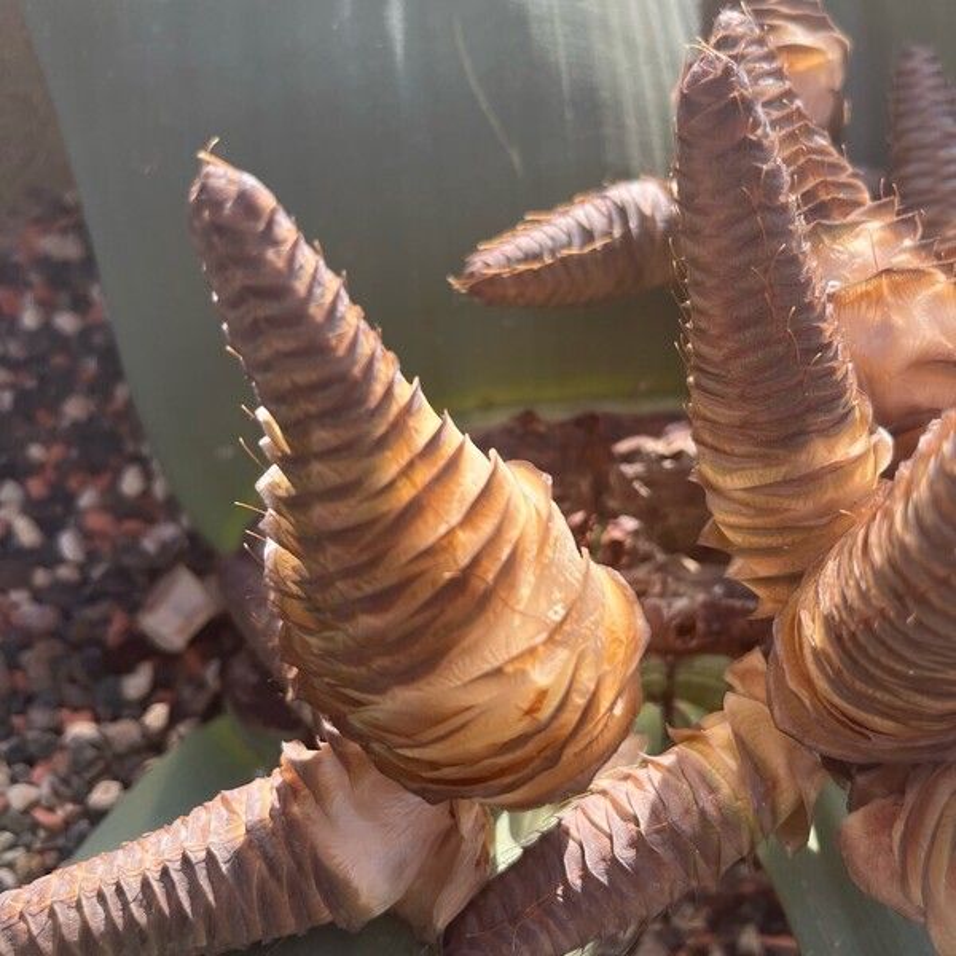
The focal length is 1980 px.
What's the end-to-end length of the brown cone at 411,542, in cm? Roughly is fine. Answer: Approximately 6 cm
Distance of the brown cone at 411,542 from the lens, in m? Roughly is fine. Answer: Approximately 0.17 m
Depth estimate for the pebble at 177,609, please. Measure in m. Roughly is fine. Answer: Approximately 0.30 m
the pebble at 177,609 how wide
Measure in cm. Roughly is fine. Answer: Approximately 1 cm
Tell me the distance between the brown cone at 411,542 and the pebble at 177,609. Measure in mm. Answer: Approximately 136 mm
